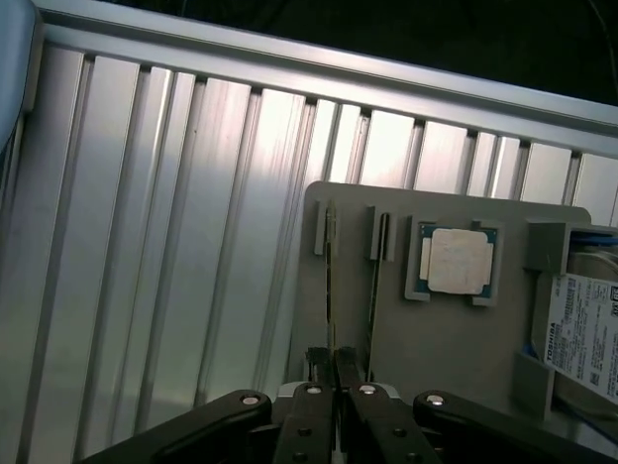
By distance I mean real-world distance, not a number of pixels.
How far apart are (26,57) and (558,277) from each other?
366 millimetres

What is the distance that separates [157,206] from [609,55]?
4.611 feet

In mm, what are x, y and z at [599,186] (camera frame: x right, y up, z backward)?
(217, 34, -290)

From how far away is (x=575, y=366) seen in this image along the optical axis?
0.23m

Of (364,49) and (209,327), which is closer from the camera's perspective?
(209,327)

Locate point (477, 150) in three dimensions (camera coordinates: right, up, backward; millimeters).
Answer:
(124, 60, -286)

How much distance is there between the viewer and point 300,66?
0.918ft

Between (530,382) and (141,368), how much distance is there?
0.887ft

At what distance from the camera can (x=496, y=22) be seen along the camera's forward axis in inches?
43.50

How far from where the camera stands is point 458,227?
27.5cm

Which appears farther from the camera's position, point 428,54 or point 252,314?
point 428,54

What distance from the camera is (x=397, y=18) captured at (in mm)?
1083

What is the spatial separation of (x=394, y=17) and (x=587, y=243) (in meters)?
1.04

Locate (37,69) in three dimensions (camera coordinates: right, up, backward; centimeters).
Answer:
(-18.0, 10.7, -25.5)

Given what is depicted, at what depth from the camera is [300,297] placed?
273mm

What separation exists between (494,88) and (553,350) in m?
0.19

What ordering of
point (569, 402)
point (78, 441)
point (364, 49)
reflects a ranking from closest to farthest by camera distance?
point (569, 402) < point (78, 441) < point (364, 49)

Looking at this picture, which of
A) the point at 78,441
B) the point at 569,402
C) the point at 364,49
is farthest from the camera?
the point at 364,49

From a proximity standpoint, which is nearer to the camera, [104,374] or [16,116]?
[16,116]

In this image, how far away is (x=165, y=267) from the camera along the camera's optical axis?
278 millimetres

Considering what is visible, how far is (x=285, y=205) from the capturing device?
0.921 ft

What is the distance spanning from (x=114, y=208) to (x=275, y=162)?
120mm

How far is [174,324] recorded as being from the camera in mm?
278
